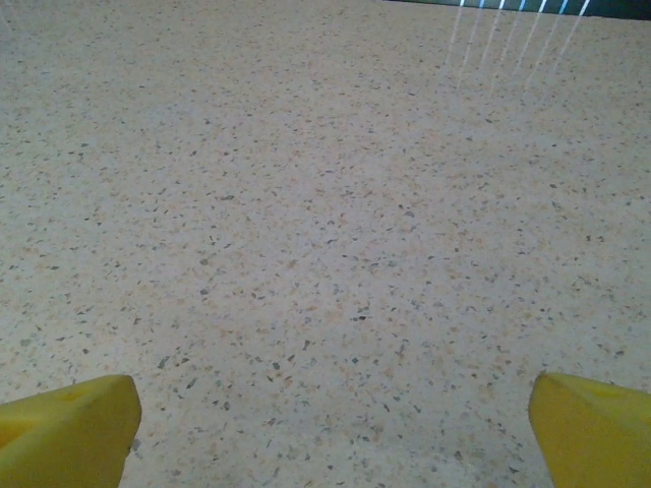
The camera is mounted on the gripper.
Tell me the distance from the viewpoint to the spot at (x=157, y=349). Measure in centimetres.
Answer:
17.0 centimetres
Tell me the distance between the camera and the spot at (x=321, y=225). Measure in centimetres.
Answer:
21.2 centimetres
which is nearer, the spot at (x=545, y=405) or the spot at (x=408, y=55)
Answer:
The spot at (x=545, y=405)
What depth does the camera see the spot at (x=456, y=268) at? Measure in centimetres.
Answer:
19.6 centimetres
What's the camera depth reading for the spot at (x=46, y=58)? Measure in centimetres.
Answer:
31.5 centimetres
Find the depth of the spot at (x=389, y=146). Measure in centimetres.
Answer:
25.1 centimetres
